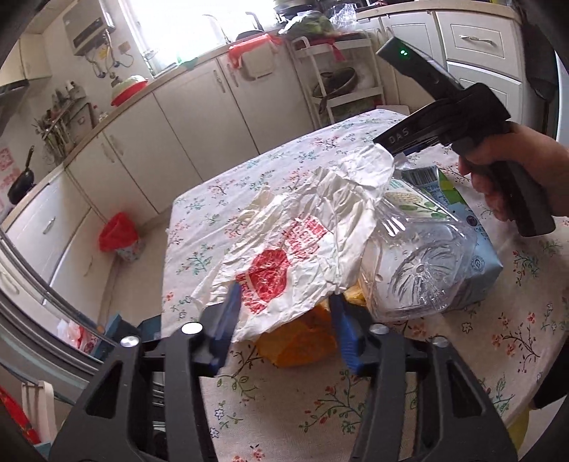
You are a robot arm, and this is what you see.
Going by depth from the camera, is the flowered tablecloth at pixel (285, 409) the nearer one relative to point (108, 230)? Answer yes or no. Answer: yes
Find the distance between point (424, 252) and the camera. Report lengths in cm. Answer: 9.2 cm
Estimate the true distance between the flowered tablecloth at pixel (285, 409) and the red-lined bin at pixel (119, 236). Report lengths in cm. Answer: 125.5 cm
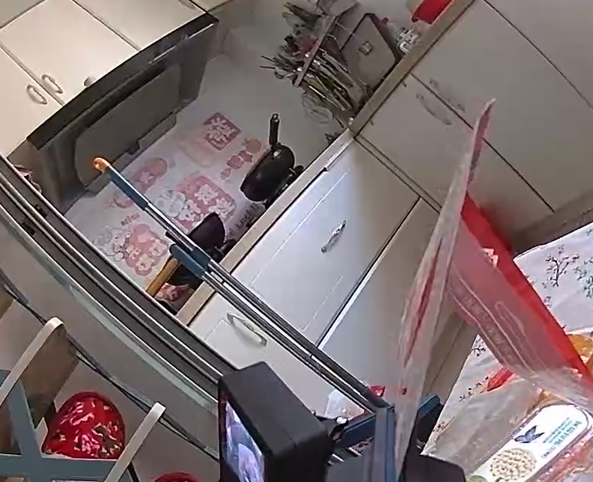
Going by depth from the camera, is the mop handle at pixel (216, 268) the nearer one relative to point (277, 18)? Answer yes or no. Answer: yes
Find the distance between point (556, 180) and the camera. Report lengths in cm. Answer: 126.7 cm
Estimate the true distance between point (400, 439) and the mop handle at pixel (216, 268). Report lengths in cm. Answer: 78.5 cm
